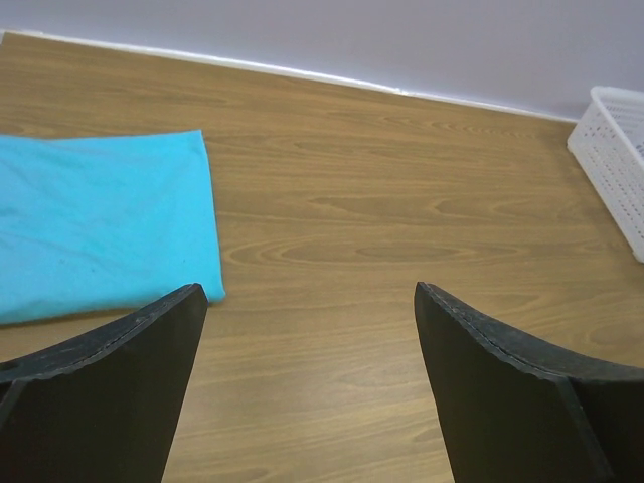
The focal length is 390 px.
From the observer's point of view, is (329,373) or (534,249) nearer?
(329,373)

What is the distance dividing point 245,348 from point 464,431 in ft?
1.023

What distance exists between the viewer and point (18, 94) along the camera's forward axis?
0.444 m

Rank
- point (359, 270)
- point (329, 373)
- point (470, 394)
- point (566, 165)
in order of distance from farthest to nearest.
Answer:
point (566, 165) > point (359, 270) > point (329, 373) > point (470, 394)

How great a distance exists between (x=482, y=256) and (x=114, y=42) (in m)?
0.586

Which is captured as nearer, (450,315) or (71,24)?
(450,315)

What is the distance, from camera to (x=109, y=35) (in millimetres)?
524

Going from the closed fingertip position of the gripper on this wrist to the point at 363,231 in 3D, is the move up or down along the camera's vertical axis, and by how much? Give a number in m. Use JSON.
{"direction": "up", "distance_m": 0.036}

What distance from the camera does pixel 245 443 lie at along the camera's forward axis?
1.133 feet

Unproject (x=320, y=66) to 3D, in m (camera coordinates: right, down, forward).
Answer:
(-0.007, -0.289, 0.628)

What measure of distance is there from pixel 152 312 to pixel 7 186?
0.380 m

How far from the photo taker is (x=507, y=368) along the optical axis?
0.249ft

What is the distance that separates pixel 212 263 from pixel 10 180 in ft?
0.697

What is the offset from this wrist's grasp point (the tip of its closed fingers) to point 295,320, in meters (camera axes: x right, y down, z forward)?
(-0.025, 0.061, 0.266)

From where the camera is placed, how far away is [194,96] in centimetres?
52.5

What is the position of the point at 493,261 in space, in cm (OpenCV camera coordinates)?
(23.7, 2.0, 55.0)

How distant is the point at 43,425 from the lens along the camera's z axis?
6.5 cm

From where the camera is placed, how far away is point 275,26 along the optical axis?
55.7cm

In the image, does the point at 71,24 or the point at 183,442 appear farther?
the point at 71,24

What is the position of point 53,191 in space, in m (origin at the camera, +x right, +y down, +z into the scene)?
(-0.272, -0.056, 0.392)

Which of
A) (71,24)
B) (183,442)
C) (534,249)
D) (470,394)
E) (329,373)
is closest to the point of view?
(470,394)

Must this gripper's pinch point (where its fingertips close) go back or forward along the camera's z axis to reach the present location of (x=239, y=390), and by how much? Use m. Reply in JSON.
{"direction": "forward", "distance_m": 0.216}

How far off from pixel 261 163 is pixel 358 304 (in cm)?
21.7

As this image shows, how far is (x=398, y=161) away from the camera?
1.933ft

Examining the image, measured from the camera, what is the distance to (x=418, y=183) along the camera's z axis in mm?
578

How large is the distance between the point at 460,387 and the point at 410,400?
0.339 meters

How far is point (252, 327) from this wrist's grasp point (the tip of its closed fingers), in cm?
26.5
